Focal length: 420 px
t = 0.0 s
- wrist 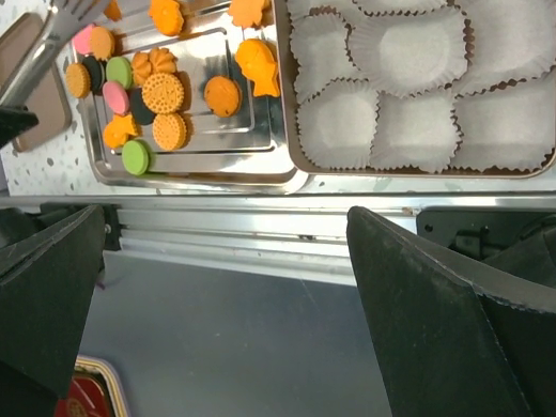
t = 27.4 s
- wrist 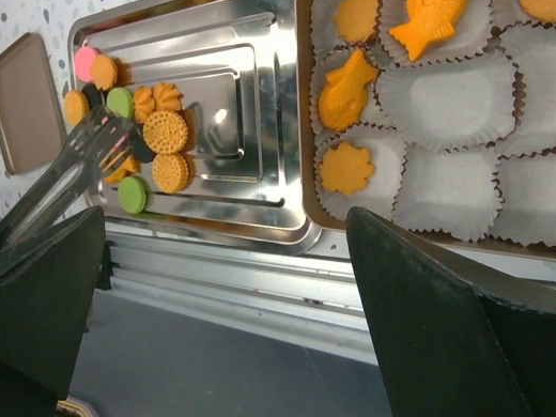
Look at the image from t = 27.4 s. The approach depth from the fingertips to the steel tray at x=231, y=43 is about 26.7 cm.
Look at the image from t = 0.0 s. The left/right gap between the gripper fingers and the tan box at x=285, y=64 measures 4.8 cm to the right.
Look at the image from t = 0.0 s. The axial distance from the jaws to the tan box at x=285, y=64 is 20.9 cm.
